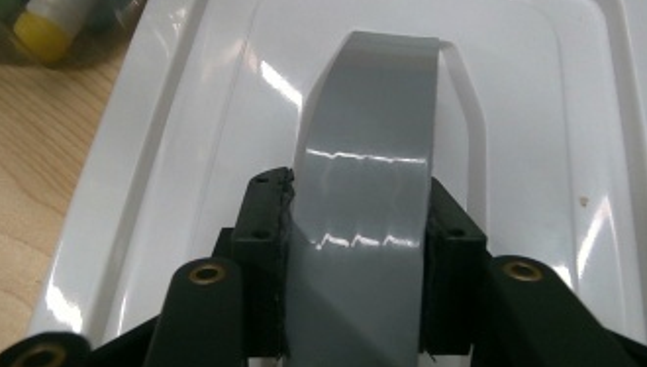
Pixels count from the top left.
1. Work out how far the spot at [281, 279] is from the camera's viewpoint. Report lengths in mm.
74 millimetres.
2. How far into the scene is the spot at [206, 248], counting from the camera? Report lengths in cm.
11.0 centimetres.
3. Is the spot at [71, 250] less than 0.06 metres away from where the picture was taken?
No.
